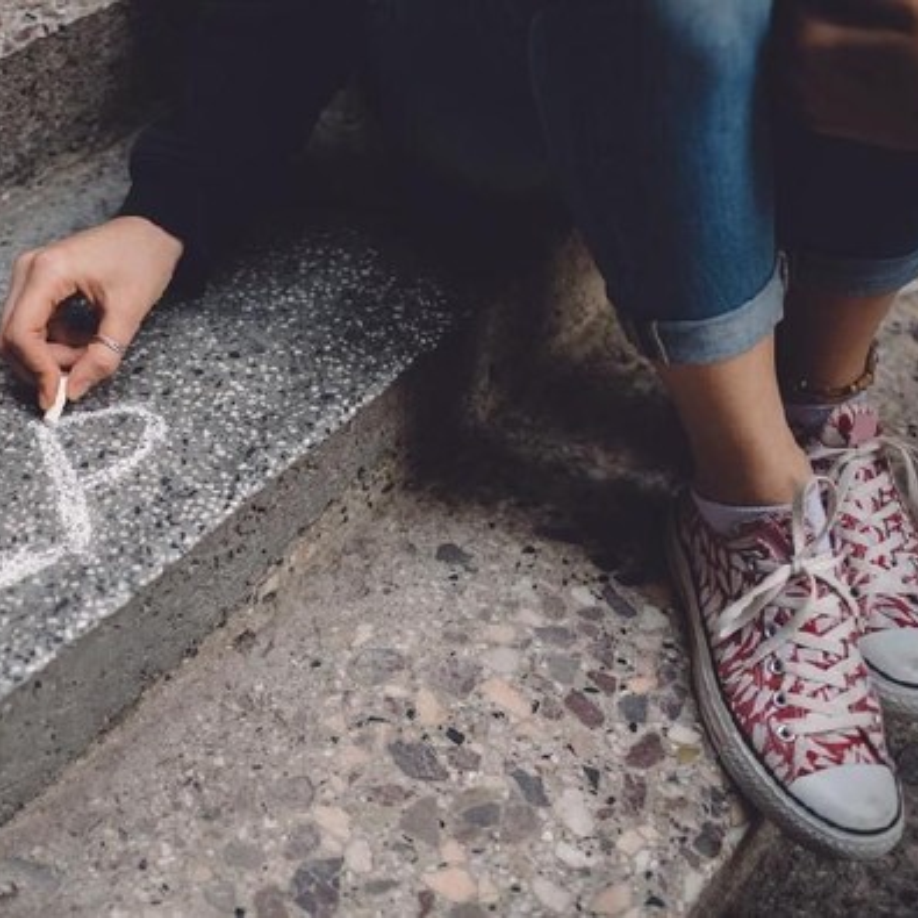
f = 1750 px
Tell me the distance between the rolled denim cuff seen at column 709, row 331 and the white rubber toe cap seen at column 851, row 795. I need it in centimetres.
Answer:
About 30.9 cm
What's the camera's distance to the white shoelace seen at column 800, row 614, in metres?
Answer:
About 1.152 m
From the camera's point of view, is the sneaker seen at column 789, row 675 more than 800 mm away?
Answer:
Yes
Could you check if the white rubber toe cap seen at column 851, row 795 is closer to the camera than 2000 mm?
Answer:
Yes
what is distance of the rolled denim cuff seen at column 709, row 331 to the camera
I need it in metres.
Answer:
About 1.064 m
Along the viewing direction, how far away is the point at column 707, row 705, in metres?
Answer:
About 1.167 m
